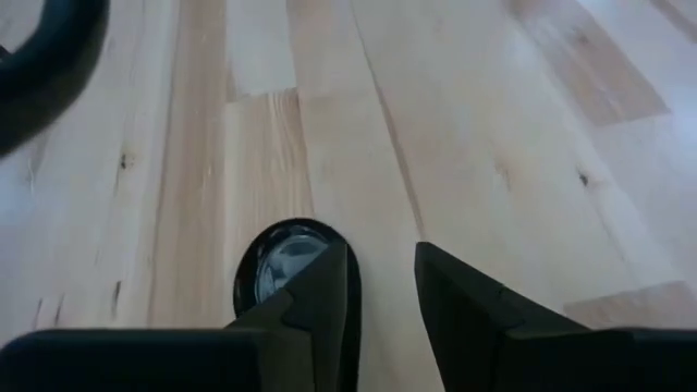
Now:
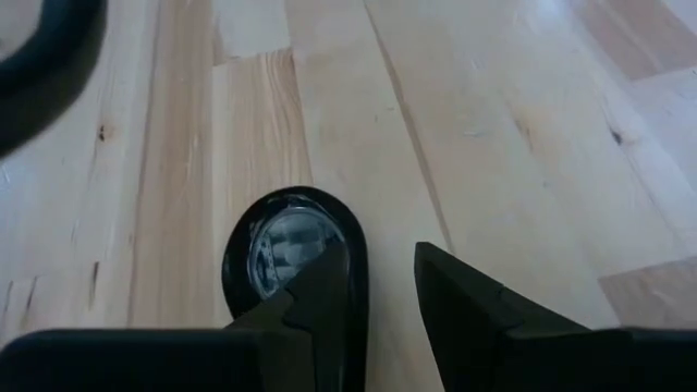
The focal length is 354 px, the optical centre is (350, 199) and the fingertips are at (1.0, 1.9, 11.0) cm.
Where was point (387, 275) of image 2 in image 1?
[377, 296]
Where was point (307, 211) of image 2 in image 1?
[308, 239]
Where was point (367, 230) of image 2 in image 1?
[360, 257]
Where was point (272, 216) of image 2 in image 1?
[277, 243]
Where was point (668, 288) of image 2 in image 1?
[624, 315]
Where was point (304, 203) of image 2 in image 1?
[305, 232]
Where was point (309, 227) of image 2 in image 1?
[310, 253]
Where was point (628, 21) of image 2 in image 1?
[597, 72]
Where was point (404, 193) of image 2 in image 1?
[394, 224]
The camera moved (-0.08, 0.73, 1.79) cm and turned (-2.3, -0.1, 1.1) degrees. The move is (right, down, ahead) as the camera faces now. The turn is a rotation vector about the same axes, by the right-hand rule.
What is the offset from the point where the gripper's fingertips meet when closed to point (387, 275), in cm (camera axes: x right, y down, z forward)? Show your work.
Match in image 1: (377, 296)
Lens distortion: small
Without the rotation = (377, 296) rotated by (2.3, 0.1, -1.1) degrees = (379, 280)
Parallax in x = 379 - 387 = -8 px, too small to triangulate
Estimated depth ≈ 12.6 cm
Right of the camera = (x - centre x) * depth / focal length = (387 - 350) * 12.6 / 354 = 1.3 cm
Down from the camera = (y - centre y) * depth / focal length = (275 - 199) * 12.6 / 354 = 2.7 cm
From the fingertips = (right, down, depth) - fingertips = (1.3, 2.7, 12.6) - (1.0, 1.9, 11.0) = (0.3, 0.8, 1.6) cm
Between the fingers? maybe
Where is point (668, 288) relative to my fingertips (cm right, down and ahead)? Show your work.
Match in image 1: (624, 315)
Lens distortion: small
Without the rotation = (624, 315) rotated by (2.3, 0.1, -1.1) degrees = (624, 294)
Parallax in x = 624 - 668 = -44 px
Pixels from centre = 624 - 350 = 274 px
Depth = (focal length * move right - pixels from centre * move ahead) / parallax = (354 * (-0.08) - 274 * 1.79) / (-44) = (-28.32 - 490.46) / (-44) = -518.78 / (-44) = 11.8 cm
Right of the camera = (x - centre x) * depth / focal length = (668 - 350) * 11.8 / 354 = 10.6 cm
Down from the camera = (y - centre y) * depth / focal length = (288 - 199) * 11.8 / 354 = 3.0 cm
From the fingertips = (right, down, depth) - fingertips = (10.6, 3.0, 11.8) - (1.0, 1.9, 11.0) = (9.6, 1.1, 0.8) cm
Between the fingers? no
